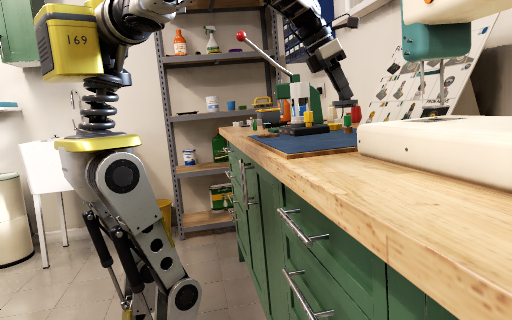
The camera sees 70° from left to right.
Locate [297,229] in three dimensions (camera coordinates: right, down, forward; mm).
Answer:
(71, 119, 629)

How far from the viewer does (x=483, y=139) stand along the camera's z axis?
0.389 metres

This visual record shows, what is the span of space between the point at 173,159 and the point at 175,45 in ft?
3.072

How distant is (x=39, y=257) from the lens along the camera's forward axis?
2742mm

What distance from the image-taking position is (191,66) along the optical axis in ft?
10.011

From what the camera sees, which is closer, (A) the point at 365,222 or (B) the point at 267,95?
(A) the point at 365,222

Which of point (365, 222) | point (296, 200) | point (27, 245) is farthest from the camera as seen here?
point (27, 245)

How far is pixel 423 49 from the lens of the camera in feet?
1.887

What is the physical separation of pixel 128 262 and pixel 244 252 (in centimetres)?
109.1

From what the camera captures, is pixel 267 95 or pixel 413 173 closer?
pixel 413 173

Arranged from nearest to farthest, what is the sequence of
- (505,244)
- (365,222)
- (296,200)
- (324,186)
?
(505,244), (365,222), (324,186), (296,200)

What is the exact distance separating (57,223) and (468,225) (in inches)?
130.37

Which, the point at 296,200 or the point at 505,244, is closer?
the point at 505,244

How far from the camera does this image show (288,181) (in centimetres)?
65.5

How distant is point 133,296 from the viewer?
1159 millimetres

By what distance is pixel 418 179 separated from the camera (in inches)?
18.47

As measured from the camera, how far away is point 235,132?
1648 mm

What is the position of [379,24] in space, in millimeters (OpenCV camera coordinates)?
(479, -526, 1427)

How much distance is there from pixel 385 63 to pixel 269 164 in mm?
858

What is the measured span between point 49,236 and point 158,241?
2540mm

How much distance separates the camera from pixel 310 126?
1087 millimetres

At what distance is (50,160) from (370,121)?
83.32 inches

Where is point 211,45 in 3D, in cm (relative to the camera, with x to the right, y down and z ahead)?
(-36.1, -93.0, 298.6)
